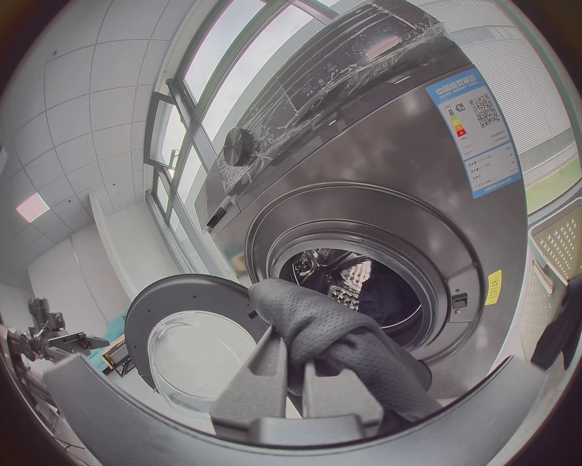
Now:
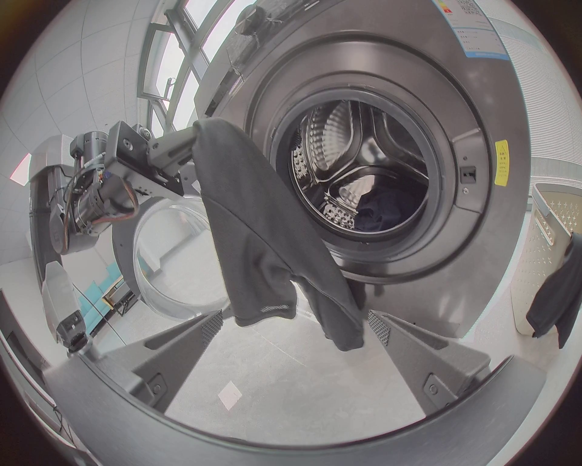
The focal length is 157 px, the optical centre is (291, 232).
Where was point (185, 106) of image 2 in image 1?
[188, 177]
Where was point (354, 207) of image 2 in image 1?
[357, 293]
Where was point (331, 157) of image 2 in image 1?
[329, 245]
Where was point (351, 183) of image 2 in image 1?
[351, 268]
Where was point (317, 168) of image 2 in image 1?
[318, 254]
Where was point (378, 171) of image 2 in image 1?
[376, 257]
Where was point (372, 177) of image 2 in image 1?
[369, 262]
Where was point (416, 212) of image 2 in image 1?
[415, 312]
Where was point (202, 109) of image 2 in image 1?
[204, 220]
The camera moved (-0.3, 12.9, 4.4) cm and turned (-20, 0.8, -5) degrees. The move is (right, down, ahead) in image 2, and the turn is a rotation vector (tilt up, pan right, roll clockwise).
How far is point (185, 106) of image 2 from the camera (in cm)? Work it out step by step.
In image 1: (188, 177)
Lens distortion: too large to triangulate
Estimated depth ≈ 143.8 cm
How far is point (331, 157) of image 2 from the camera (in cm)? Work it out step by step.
In image 1: (329, 245)
Lens distortion: too large to triangulate
Estimated depth ≈ 51.8 cm
